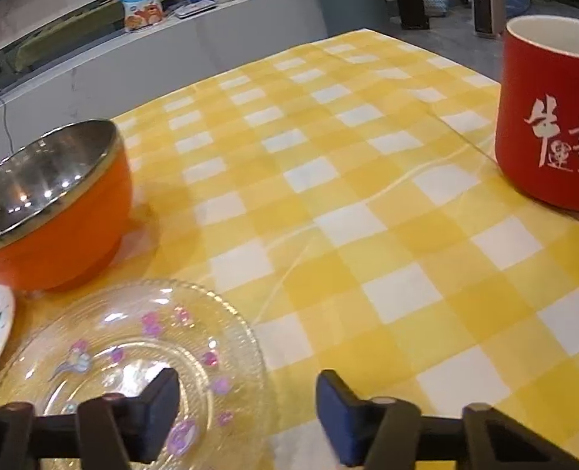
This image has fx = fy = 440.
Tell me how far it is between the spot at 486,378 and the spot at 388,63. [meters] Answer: 0.33
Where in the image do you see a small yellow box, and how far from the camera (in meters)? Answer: small yellow box not visible
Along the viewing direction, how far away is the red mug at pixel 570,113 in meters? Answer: 0.17
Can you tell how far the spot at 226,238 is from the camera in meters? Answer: 0.25
